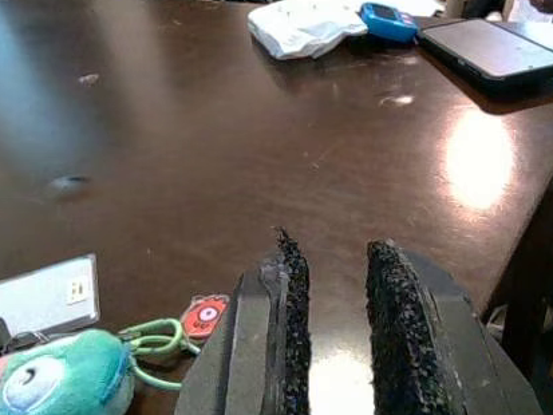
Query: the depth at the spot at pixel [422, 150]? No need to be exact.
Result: Around 15 inches.
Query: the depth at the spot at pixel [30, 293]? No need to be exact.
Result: Around 12 inches.
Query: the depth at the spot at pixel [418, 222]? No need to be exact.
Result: Around 12 inches.
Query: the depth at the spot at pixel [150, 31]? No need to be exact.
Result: Around 27 inches.
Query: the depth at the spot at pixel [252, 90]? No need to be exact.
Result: Around 20 inches.
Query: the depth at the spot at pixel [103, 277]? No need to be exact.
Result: Around 12 inches.
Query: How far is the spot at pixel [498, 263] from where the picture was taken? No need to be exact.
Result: Estimated at 11 inches.
